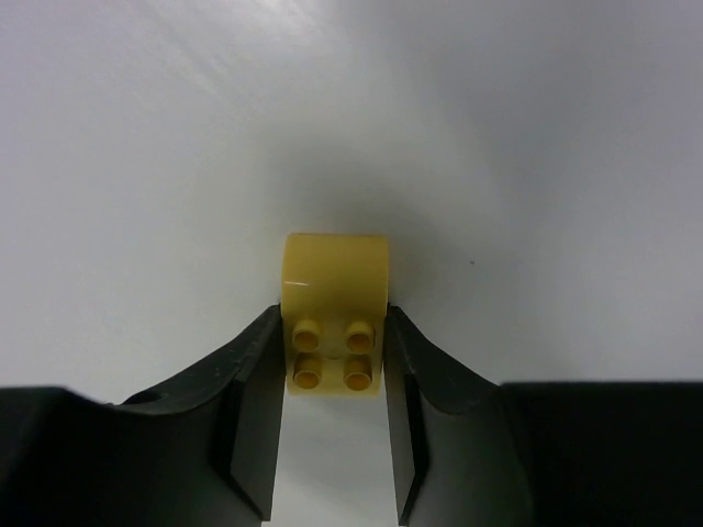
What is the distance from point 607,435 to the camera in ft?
0.102

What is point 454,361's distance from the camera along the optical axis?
3.69 inches

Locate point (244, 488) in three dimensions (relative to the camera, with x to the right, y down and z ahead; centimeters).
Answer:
(-2.2, 4.4, 8.5)

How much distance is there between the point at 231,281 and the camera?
0.490ft

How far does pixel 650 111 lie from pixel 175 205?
14.0cm

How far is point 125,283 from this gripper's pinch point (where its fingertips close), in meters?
0.076

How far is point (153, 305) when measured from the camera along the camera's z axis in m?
0.156

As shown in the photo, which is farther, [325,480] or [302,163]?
[325,480]

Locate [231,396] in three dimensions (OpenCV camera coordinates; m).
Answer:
(-0.023, 0.024, 0.078)

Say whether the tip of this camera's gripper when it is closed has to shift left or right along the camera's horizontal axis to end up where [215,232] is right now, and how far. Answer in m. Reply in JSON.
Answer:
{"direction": "left", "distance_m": 0.039}

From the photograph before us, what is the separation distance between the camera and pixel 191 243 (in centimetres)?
14.2

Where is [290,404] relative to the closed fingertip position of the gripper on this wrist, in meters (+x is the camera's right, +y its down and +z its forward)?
(-0.021, 0.041, 0.032)

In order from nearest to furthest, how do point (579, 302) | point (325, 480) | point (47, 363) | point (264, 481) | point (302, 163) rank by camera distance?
point (264, 481) < point (302, 163) < point (579, 302) < point (47, 363) < point (325, 480)

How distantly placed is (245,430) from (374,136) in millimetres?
83

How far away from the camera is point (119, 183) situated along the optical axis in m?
0.132

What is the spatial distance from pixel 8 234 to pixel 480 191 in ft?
0.509

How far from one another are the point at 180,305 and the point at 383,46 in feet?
0.362

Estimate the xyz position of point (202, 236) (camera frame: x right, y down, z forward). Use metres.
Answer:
(-0.050, -0.009, 0.141)

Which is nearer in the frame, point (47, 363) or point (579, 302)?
point (579, 302)

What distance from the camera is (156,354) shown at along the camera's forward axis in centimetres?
16.9

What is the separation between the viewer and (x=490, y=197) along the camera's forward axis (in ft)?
0.425

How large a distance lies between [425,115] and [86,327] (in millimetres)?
146

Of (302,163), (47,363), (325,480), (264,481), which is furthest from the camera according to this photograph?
(325,480)

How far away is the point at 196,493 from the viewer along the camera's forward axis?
6.4cm

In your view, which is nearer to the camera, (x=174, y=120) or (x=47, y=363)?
(x=174, y=120)

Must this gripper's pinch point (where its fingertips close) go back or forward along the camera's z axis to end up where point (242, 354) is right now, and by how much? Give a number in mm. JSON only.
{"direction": "back", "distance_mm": 50}
